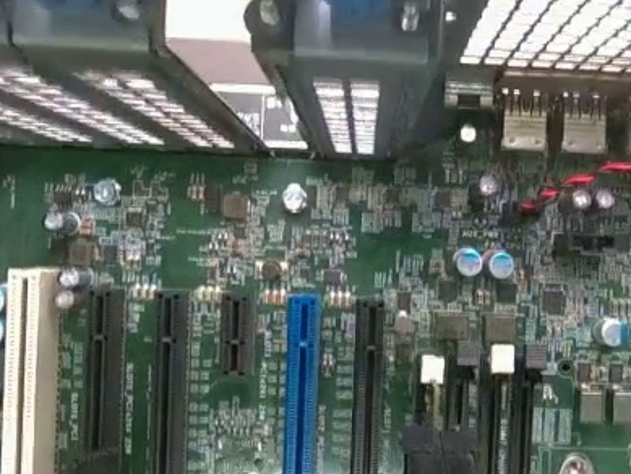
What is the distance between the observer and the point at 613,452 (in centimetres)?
19.4

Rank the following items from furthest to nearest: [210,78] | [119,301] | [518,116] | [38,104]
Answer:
[119,301]
[518,116]
[38,104]
[210,78]

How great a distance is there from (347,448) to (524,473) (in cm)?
5.6

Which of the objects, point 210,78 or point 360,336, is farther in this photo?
point 360,336

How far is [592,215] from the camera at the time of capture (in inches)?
7.48

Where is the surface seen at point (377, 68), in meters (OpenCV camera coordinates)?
(0.010, -0.026, 0.099)

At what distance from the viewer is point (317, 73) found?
4.08 inches

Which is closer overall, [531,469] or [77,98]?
[77,98]

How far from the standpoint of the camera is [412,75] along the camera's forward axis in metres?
0.10

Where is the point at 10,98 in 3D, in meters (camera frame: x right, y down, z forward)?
(-0.062, -0.028, 0.138)

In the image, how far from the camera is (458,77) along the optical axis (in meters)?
0.17

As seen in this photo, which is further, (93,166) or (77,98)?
(93,166)

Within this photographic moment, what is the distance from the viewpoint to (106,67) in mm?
109

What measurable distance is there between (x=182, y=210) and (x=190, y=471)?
8.3 cm

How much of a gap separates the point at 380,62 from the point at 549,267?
0.410 feet

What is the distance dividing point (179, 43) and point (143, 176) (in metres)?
0.11

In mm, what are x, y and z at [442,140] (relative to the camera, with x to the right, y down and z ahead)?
(40, -31, 200)

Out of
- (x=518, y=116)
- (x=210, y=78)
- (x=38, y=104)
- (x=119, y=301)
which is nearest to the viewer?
(x=210, y=78)

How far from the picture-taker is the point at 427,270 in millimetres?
200

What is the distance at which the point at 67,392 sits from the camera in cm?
20.9

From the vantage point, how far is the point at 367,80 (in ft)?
0.34

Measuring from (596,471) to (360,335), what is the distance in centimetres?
8.8

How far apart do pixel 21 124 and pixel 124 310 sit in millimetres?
65
